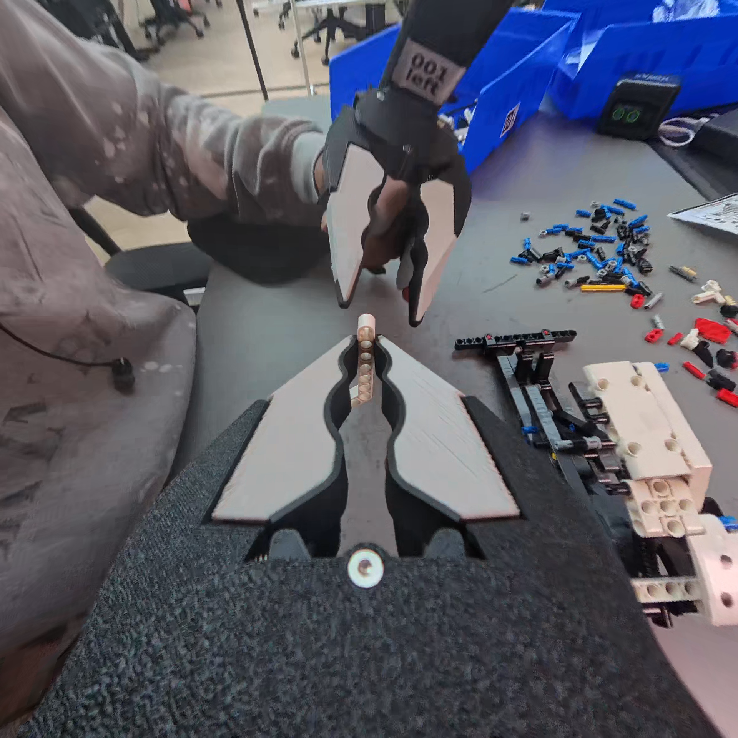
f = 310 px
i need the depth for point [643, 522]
133 mm.
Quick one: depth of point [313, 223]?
330 mm.
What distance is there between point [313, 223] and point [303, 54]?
2410 mm.
